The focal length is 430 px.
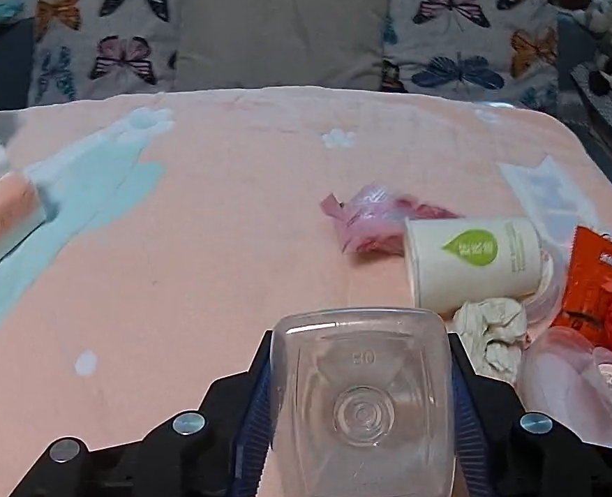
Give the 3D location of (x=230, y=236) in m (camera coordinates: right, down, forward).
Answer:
(-0.064, -0.010, 0.360)

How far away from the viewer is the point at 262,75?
42.79 inches

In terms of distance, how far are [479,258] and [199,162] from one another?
1.031 ft

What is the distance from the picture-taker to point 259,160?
445mm

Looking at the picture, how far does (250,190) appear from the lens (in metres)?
0.407

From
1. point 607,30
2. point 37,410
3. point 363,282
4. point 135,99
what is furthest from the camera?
point 607,30

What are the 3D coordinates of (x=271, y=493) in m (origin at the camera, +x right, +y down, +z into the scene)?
(-0.022, 0.133, 0.207)

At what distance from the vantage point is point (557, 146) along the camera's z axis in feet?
1.568

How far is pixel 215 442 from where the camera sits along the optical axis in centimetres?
7.9

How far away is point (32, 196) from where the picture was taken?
0.354 m

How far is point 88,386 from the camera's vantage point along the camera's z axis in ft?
0.835

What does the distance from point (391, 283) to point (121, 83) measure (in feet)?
3.560

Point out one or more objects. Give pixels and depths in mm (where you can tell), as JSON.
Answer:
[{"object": "pink bag", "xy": [381, 218], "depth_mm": 317}, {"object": "orange packet", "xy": [597, 278], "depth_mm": 249}, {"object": "pink table", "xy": [192, 250], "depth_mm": 348}, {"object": "paper cup", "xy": [472, 260], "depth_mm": 238}, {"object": "round clear lid", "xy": [583, 389]}, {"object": "clear plastic bottle", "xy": [363, 417]}]

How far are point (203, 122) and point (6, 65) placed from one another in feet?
4.072

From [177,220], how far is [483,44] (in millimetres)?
1038

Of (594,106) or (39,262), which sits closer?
(39,262)

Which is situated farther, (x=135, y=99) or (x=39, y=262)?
(x=135, y=99)

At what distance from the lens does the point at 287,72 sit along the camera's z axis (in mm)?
1081
